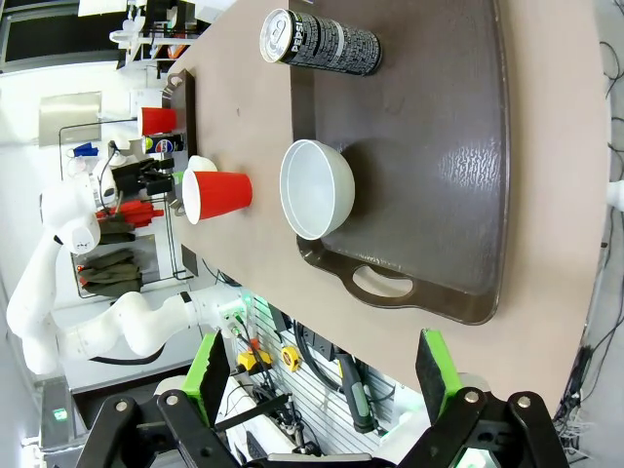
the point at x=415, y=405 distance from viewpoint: 57.9 centimeters
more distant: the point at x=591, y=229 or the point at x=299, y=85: the point at x=299, y=85
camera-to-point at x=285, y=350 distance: 92.0 centimeters
